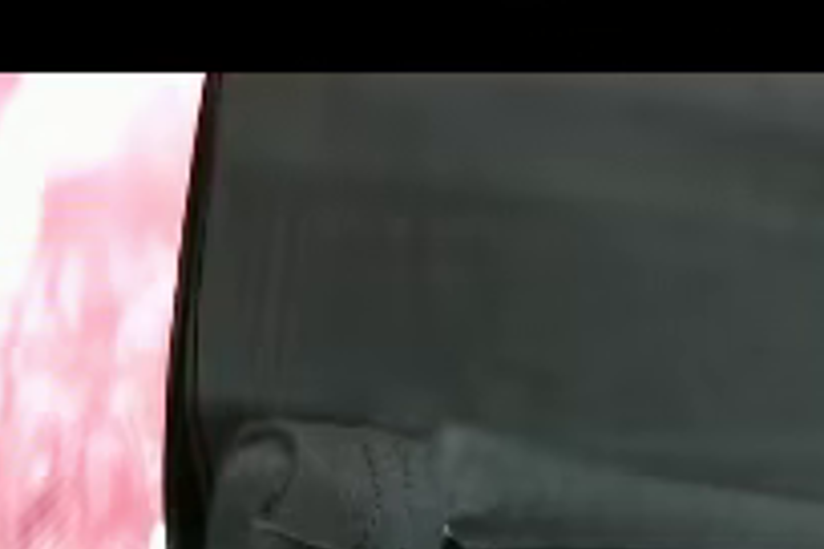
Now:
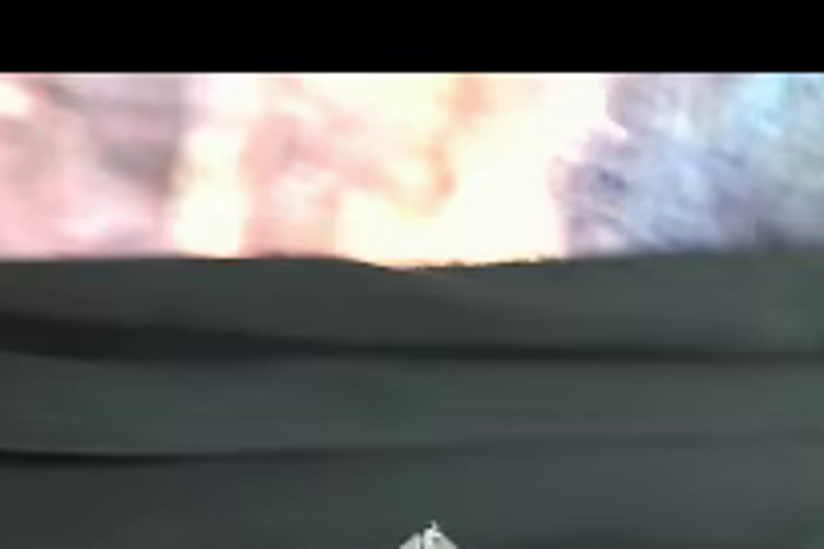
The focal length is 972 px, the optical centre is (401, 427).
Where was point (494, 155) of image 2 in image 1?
out of view
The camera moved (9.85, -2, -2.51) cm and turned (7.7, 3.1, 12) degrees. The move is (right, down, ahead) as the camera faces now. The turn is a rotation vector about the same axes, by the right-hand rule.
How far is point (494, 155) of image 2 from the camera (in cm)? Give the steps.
Match in image 1: out of view, so can't triangulate
Depth: about 29.9 cm
